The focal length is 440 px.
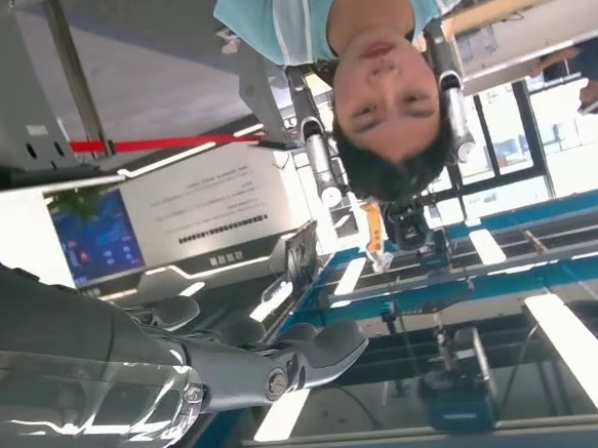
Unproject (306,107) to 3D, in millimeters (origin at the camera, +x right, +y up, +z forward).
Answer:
(25, 472, 1797)

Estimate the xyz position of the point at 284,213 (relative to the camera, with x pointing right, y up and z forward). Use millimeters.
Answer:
(-227, 152, 6580)

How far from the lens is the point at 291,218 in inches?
258.46

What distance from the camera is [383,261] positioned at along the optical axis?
185.4 centimetres

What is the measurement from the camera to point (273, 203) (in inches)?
260.20

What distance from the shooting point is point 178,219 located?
6.902 metres

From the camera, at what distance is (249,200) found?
6.678 m

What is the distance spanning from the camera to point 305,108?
179.9 cm

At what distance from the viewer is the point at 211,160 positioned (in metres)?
6.760

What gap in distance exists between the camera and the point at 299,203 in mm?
6539

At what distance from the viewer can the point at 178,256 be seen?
6.926 m

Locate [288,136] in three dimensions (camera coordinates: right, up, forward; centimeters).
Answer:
(-8.1, 63.2, 321.8)
